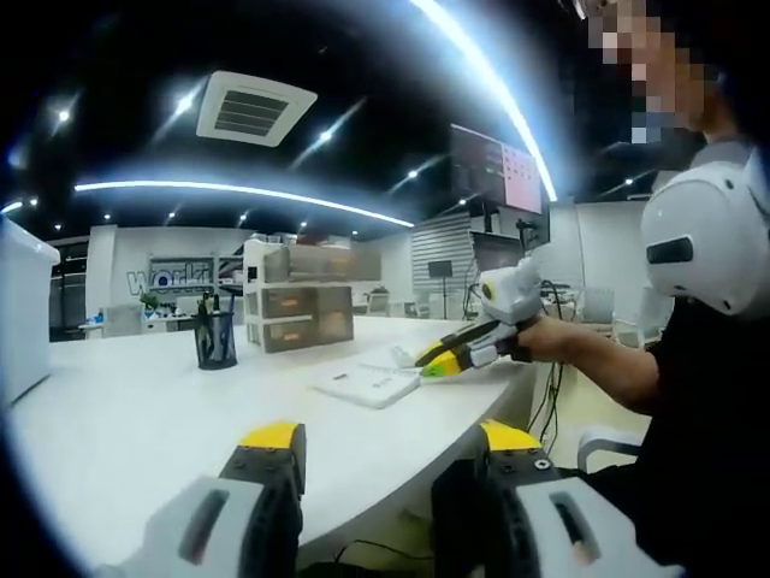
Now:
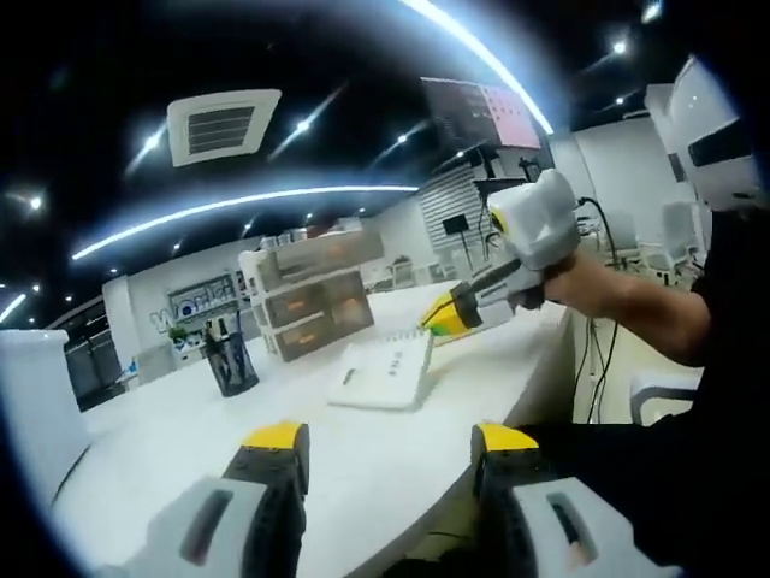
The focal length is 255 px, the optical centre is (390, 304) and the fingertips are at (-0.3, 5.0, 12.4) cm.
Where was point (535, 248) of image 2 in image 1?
[514, 308]
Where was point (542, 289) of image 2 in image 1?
[516, 338]
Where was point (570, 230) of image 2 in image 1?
[536, 299]
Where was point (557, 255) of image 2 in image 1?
[527, 314]
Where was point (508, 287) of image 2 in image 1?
[492, 337]
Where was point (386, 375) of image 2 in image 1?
[370, 387]
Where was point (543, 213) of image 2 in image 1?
[523, 286]
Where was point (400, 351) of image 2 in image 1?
[384, 371]
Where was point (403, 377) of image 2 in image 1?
[386, 392]
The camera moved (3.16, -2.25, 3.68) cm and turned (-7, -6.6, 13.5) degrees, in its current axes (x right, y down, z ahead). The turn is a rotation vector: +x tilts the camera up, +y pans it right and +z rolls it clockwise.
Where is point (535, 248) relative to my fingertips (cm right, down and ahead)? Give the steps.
In image 1: (514, 308)
Lens distortion: too large to triangulate
Estimated depth ≈ 18.0 cm
Right of the camera ≈ 11.9 cm
Down from the camera ≈ -4.6 cm
Offset = (right, down, depth) − fingertips = (11.9, -4.6, 18.0) − (-0.3, 5.0, 12.4) = (12.2, -9.6, 5.6) cm
If I closed now, would that point be between the fingertips? no
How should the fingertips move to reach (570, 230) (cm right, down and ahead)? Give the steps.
In image 1: (536, 299)
Lens distortion: too large to triangulate
Estimated depth ≈ 16.9 cm
Right of the camera ≈ 15.3 cm
Down from the camera ≈ -6.3 cm
Offset = (right, down, depth) − fingertips = (15.3, -6.3, 16.9) − (-0.3, 5.0, 12.4) = (15.6, -11.3, 4.5) cm
If I closed now, would that point be between the fingertips? no
